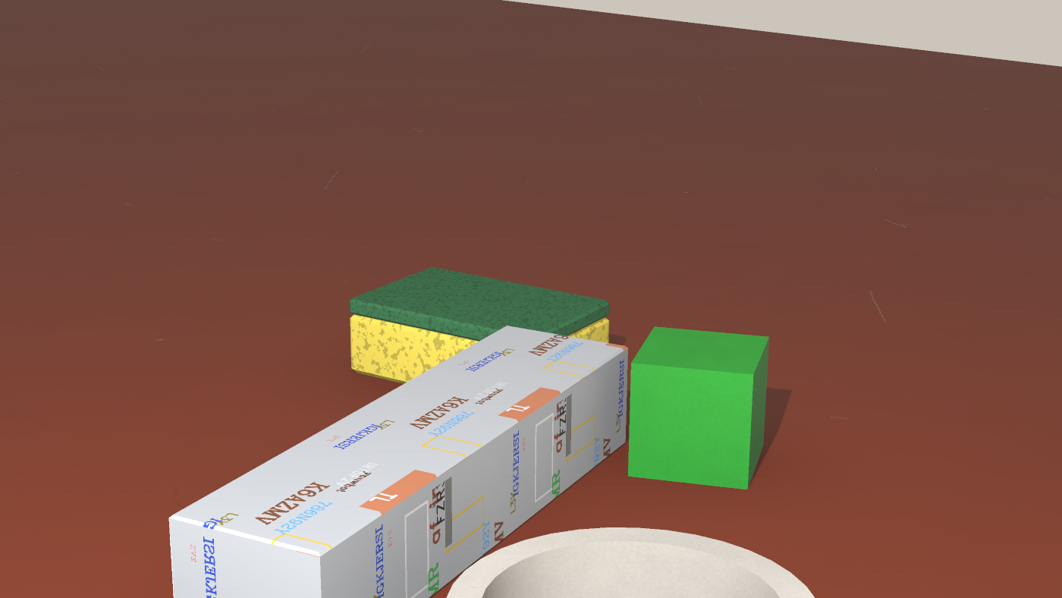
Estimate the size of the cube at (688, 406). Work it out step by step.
Real size ≈ 4.7 cm
Edges: (631, 401), (764, 413)
Apparent size = √((764 − 631)² + (413 − 401)²) = 134 px
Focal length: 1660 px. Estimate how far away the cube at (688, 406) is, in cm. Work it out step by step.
Depth = focal length × real size / apparent size = 1660 × 4.7 / 134 = 58.2 cm
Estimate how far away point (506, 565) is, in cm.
43.3
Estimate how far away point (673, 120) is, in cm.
114.9
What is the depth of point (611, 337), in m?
0.692
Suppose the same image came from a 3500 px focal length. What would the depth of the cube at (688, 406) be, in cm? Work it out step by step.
Depth = focal length × real size / apparent size = 3500 × 4.7 / 134 = 122.8 cm
